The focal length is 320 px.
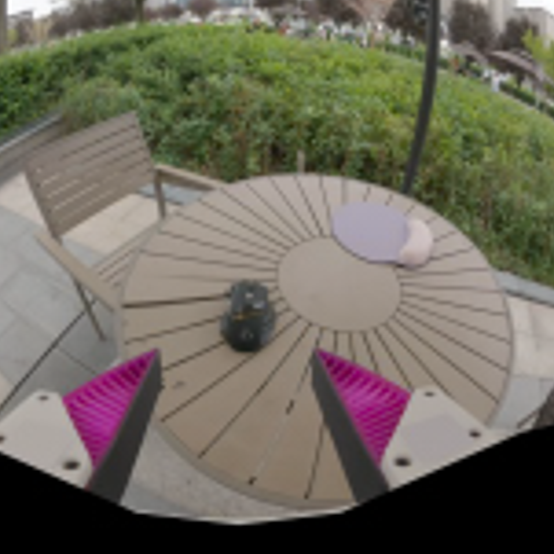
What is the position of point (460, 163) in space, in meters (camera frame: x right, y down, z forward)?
(1.228, -0.685, 1.752)

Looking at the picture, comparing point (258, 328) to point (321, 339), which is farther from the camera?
point (321, 339)

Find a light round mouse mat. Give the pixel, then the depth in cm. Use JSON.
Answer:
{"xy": [383, 229], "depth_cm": 72.4}

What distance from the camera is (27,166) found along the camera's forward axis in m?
0.722

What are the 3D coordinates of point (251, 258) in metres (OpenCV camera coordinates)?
(-0.049, -0.035, 0.624)

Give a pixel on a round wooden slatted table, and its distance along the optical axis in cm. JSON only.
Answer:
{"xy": [280, 387], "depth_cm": 44.1}

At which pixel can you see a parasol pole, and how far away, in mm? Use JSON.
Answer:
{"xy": [427, 67], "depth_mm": 867}

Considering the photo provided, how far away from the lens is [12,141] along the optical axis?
2.026 metres

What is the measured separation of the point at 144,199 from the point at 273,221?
1.733 meters

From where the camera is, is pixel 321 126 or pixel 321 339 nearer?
pixel 321 339

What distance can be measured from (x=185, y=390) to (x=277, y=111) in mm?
1978

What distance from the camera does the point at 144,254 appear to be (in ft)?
1.983

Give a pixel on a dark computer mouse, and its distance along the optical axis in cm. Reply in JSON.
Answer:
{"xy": [247, 313], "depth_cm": 47.1}

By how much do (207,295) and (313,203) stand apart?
381 mm

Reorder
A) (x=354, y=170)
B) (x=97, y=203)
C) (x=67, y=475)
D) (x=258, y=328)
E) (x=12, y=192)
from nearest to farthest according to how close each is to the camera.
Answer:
(x=67, y=475) < (x=258, y=328) < (x=97, y=203) < (x=354, y=170) < (x=12, y=192)

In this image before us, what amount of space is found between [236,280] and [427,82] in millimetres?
981

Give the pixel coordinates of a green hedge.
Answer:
(269,89)

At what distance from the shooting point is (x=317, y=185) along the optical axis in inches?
33.51

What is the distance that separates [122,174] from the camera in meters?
1.020

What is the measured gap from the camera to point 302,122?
6.154 ft

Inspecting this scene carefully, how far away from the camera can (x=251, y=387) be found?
437mm

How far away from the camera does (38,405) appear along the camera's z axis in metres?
0.087

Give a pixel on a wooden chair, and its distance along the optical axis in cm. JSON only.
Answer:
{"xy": [86, 181], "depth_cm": 90.8}
